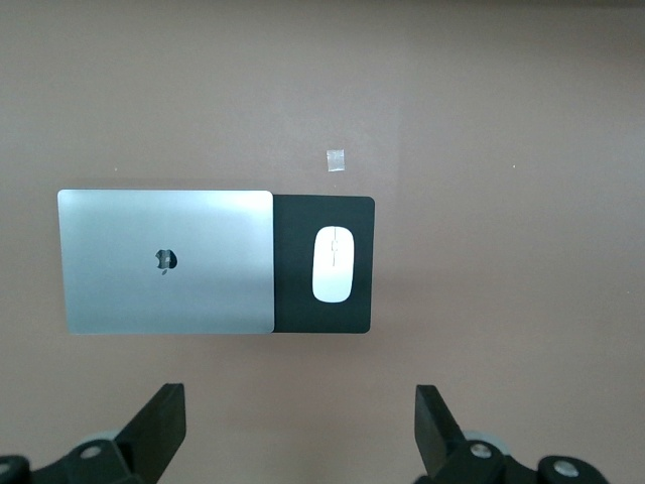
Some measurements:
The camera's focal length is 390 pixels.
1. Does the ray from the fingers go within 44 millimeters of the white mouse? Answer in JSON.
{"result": true}
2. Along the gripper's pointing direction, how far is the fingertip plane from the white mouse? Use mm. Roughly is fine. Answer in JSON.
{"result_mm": 420}
